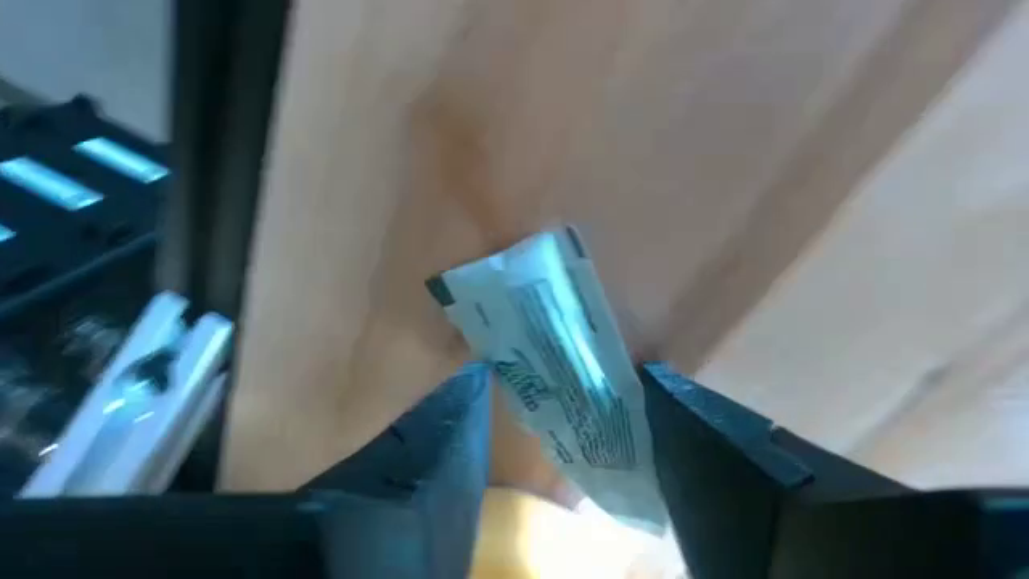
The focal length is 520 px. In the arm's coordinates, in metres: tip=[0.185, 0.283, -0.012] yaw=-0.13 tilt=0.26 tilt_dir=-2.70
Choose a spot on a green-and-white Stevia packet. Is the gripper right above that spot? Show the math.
Green-and-white Stevia packet: at (553, 373)
Where the gripper would land: (571, 380)
Error right in the image ≈ -0.002 m
Error up in the image ≈ 0.009 m
Image right, in the arm's axes = (cos(yaw), sin(yaw)) = (cos(-0.13), sin(-0.13)) = (0.992, -0.130)
Image up, in the arm's axes = (-sin(yaw), cos(yaw)) = (0.130, 0.992)
Move = error right × image right + error up × image up = -0.002 × (0.992, -0.130) + 0.009 × (0.130, 0.992) = (-0.001, 0.009) m
Target = tip + move = (0.185, 0.283) + (-0.001, 0.009) = (0.184, 0.292) m
Distance to move = √((-0.001)² + 0.009²) = 0.009 m
Lined up (within 0.02 m)? 0.009 < 0.02, so yes
